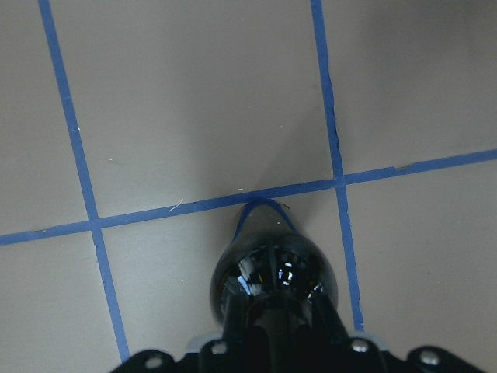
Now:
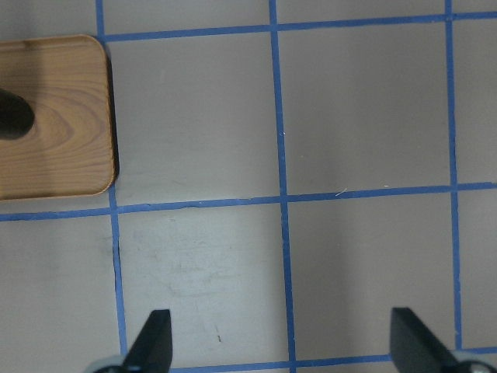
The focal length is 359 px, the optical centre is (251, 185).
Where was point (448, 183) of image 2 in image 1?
[331, 176]
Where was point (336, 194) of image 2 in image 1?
[170, 209]
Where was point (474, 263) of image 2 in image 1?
[379, 282]
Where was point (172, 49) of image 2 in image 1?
out of view
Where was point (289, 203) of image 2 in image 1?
[103, 230]
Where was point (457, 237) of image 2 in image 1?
[351, 250]
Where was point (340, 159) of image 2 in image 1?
[168, 158]
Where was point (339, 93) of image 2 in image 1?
[152, 59]
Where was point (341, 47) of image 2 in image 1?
out of view
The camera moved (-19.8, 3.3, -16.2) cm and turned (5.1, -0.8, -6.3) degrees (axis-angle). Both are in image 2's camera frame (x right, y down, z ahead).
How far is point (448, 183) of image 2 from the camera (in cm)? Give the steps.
In image 1: (331, 176)
Lens distortion: small
Corrected for the turn = (331, 176) rotated by (-5.1, 0.8, 6.3) degrees = (335, 217)
Disparity in x = 335 - 448 = -113 px
Pixels from centre = 335 - 251 = 84 px
Depth = (focal length × move right - pixels from centre × move ahead) / disparity = (359 × (-19.8) - 84 × (-16.2)) / (-113) = (-7108.2 - (-1360.8)) / (-113) = -5747.4 / (-113) = 50.9 cm
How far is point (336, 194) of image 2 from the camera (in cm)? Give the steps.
In image 1: (170, 209)
Lens distortion: small
Corrected for the turn = (170, 209) rotated by (-5.1, 0.8, 6.3) degrees = (171, 232)
Disparity in x = 171 - 336 = -165 px
Pixels from centre = 171 - 251 = -80 px
Depth = (focal length × move right - pixels from centre × move ahead) / disparity = (359 × (-19.8) - (-80) × (-16.2)) / (-165) = (-7108.2 - 1296) / (-165) = -8404.2 / (-165) = 50.9 cm
